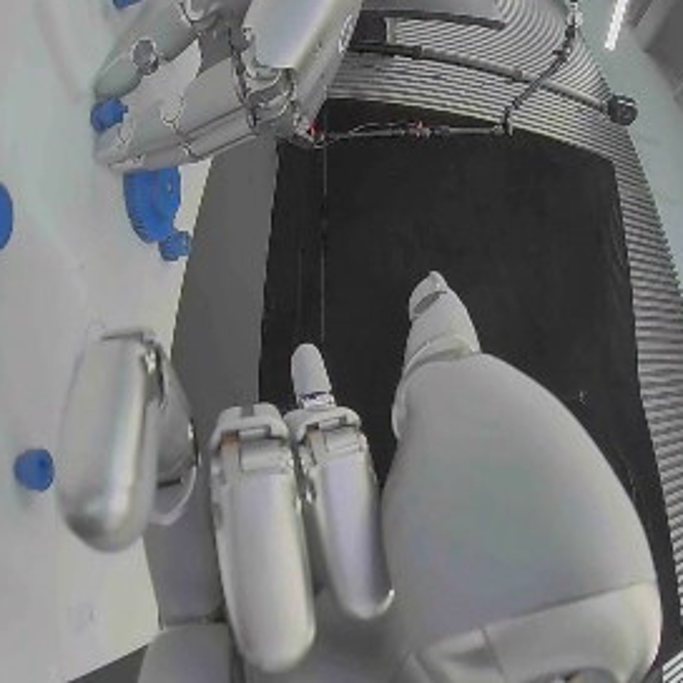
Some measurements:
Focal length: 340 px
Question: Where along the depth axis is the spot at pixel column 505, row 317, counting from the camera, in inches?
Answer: 38.0 in.

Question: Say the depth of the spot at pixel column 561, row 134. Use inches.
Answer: 46.6 in.

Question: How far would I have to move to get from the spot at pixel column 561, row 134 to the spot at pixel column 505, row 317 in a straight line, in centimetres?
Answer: 84.3 cm.

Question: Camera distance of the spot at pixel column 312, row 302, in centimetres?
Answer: 96.3 cm.

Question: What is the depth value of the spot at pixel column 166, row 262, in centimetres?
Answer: 27.7 cm.

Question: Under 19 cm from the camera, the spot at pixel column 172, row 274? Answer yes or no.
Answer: No.

